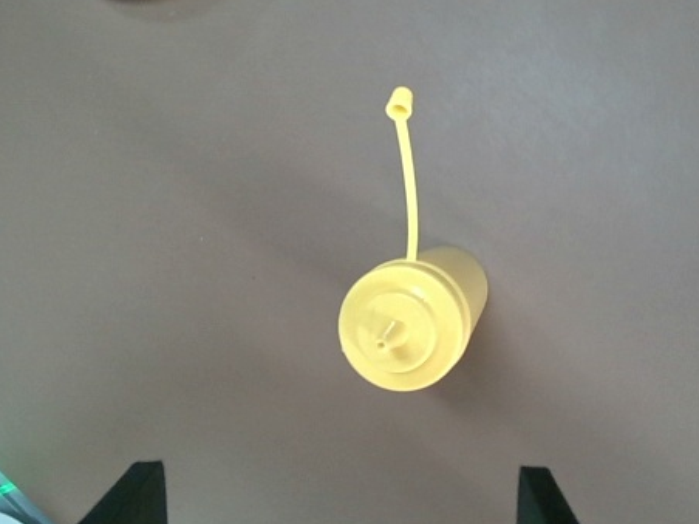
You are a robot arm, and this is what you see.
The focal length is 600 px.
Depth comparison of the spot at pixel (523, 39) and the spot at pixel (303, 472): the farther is the spot at pixel (303, 472).
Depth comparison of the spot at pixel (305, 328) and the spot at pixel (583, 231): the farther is the spot at pixel (305, 328).
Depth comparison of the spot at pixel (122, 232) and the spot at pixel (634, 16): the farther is the spot at pixel (122, 232).
